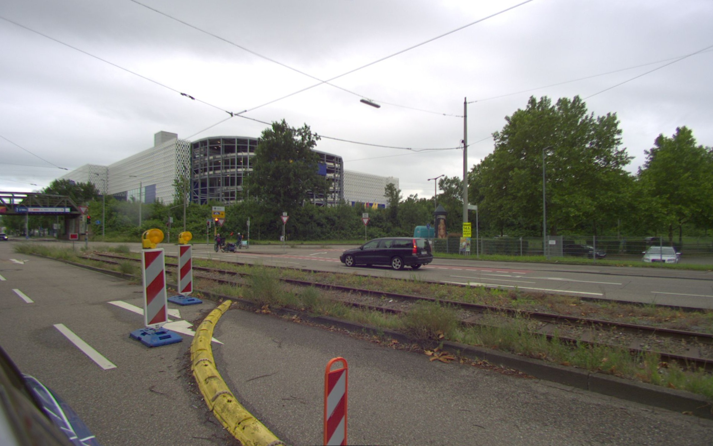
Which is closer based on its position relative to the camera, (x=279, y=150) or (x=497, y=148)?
(x=497, y=148)

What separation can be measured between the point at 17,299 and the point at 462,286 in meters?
11.0

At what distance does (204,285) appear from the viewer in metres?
10.8

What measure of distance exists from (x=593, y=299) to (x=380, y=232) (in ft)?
214

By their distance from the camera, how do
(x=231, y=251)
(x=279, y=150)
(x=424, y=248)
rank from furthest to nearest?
(x=279, y=150) → (x=231, y=251) → (x=424, y=248)

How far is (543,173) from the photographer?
37675 millimetres

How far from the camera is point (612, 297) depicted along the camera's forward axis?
945 cm

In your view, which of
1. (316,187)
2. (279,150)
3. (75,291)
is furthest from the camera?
(316,187)

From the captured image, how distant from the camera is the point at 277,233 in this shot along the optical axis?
69967mm

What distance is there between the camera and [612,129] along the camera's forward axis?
1423 inches

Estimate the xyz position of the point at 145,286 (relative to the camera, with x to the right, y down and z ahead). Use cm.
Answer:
(-604, 185, 1090)

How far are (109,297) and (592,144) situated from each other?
4178cm

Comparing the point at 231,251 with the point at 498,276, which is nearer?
the point at 498,276

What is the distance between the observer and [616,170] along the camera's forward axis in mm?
36032

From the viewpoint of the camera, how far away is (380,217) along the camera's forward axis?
255 ft

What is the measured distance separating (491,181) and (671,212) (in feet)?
58.3

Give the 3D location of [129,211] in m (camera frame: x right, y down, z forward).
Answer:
(-40.02, -1.83, 66.96)

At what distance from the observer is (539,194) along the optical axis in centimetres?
3458

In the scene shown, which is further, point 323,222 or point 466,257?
point 323,222

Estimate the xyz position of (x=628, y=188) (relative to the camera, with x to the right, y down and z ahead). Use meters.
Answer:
(27.56, -3.22, 36.83)

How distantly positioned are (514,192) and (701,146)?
22.8m

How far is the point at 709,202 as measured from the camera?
37.7 meters

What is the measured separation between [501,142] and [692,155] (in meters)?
18.6
